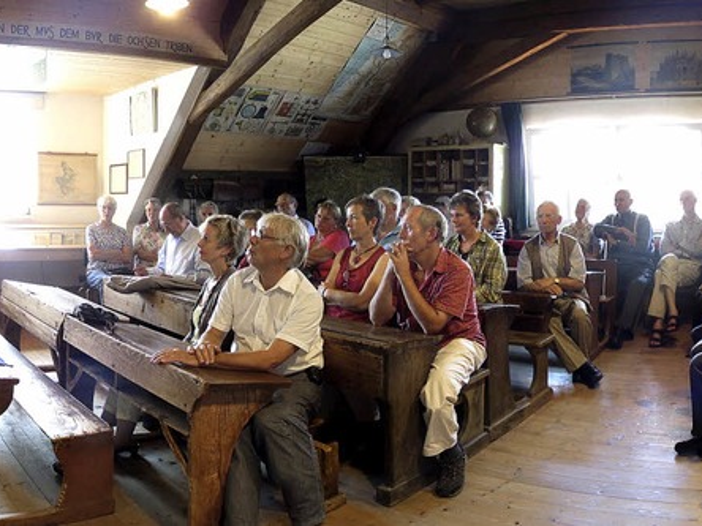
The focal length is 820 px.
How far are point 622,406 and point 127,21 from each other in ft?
14.9

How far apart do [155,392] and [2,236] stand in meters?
5.97

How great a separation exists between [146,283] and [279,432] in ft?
6.28

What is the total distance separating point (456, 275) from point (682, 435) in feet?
5.54

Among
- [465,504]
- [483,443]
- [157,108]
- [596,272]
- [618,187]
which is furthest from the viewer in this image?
[618,187]

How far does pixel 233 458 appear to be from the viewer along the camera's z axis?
115 inches

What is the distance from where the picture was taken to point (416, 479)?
350 centimetres

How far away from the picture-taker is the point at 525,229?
393 inches

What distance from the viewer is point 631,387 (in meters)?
5.41

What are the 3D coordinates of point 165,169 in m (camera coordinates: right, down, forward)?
(-1.89, -0.95, 8.30)

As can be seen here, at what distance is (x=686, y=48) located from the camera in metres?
9.19

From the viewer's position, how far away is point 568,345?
18.0ft

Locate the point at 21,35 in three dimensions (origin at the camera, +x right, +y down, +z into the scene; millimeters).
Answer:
(-2416, -1669, 5931)

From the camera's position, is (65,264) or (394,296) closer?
(394,296)

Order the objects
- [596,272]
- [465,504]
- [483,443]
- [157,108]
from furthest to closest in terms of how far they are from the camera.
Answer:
[157,108] > [596,272] > [483,443] > [465,504]

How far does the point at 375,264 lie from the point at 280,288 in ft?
3.50

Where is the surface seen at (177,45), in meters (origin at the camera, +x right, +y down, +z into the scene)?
(-1.41, -1.78, 6.63)

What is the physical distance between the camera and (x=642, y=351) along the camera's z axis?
670 cm

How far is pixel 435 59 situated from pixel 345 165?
65.8 inches

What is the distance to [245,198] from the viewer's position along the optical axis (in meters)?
9.81

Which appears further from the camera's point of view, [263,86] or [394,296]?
[263,86]

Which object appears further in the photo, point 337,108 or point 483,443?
point 337,108

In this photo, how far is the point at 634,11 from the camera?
8.39 m
